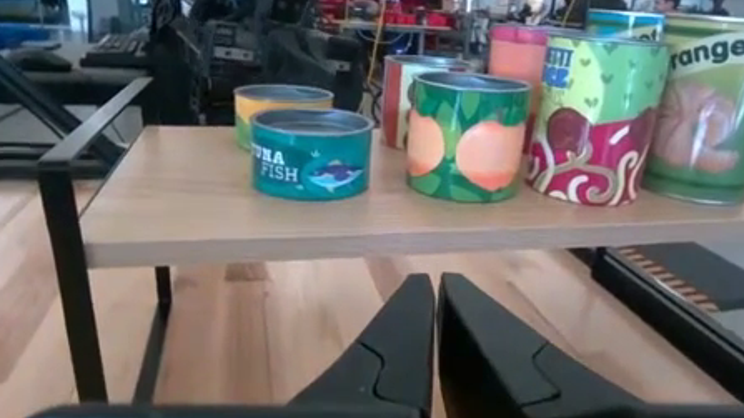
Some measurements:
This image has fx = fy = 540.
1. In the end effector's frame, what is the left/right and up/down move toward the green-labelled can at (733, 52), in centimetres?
right 17.8 / up 3.3
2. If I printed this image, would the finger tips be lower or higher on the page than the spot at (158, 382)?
higher
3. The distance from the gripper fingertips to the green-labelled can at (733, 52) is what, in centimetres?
26.9
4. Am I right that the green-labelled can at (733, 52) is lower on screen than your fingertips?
no
